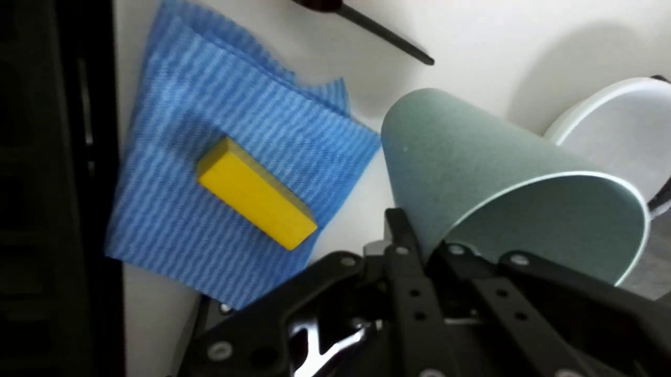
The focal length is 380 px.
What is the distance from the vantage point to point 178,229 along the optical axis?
26.3cm

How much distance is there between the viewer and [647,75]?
0.317 metres

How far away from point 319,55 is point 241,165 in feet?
0.279

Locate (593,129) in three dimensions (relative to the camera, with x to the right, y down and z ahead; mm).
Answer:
(208, -51, 314)

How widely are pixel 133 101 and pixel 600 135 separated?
13.71 inches

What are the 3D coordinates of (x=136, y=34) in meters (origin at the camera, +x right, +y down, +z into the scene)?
(-0.110, -0.086, 0.209)

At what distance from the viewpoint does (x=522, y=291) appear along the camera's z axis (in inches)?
4.50

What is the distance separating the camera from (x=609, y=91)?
0.277 meters

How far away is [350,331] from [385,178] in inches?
7.49

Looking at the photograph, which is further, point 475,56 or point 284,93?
point 475,56

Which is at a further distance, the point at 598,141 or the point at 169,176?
the point at 598,141

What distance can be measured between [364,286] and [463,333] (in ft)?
0.116

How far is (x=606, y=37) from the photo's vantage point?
290 millimetres

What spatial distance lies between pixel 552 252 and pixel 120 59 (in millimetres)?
244

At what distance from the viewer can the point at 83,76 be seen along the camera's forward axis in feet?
0.663

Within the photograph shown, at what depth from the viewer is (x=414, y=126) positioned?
0.194 m

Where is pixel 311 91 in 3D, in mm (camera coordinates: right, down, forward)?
(-17, -62, 240)

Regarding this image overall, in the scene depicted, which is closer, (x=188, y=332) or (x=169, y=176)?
(x=169, y=176)

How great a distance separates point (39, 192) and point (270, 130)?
13.0 cm

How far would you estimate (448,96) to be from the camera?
0.721 ft

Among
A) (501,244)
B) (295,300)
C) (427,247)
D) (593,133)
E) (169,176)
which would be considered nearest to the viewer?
(295,300)

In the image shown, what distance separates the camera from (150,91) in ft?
0.692

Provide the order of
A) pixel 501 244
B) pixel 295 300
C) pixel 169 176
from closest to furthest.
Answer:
pixel 295 300
pixel 501 244
pixel 169 176
